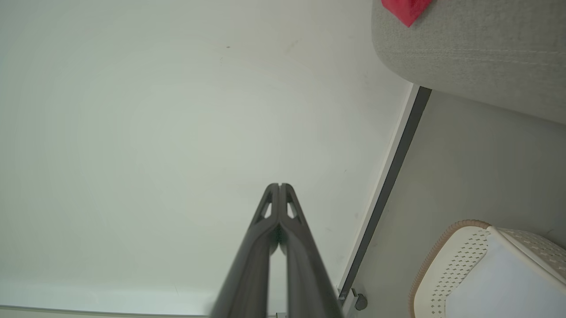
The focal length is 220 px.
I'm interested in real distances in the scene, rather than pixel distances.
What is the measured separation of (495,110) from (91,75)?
0.992 meters

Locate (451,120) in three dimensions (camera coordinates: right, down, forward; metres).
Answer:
(0.453, -0.146, 0.559)

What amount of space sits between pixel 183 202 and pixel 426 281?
755 mm

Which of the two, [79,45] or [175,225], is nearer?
[79,45]

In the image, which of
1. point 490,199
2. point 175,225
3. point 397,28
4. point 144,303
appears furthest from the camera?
point 144,303

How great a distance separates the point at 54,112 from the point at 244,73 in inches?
22.41

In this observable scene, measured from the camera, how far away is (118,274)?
3.100 ft

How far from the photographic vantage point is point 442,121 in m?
0.589

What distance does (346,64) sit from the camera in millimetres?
581

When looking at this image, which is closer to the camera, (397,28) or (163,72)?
(397,28)

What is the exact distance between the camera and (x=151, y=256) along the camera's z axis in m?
0.900

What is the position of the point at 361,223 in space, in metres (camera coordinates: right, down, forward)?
(0.322, 0.196, 0.876)

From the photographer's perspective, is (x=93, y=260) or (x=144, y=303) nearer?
(x=93, y=260)

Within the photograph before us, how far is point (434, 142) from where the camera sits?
2.019ft

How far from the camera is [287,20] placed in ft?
1.716

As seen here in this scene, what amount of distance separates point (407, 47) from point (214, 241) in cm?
86.6

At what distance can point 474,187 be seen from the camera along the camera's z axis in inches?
19.21

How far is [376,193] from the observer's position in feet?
2.597

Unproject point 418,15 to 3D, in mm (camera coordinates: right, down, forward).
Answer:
(142, -166, 213)

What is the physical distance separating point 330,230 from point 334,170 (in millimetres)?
282

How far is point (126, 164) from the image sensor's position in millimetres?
688

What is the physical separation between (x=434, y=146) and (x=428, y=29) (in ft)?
1.633

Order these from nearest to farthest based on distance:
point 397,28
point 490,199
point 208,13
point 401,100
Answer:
point 397,28 → point 490,199 → point 208,13 → point 401,100
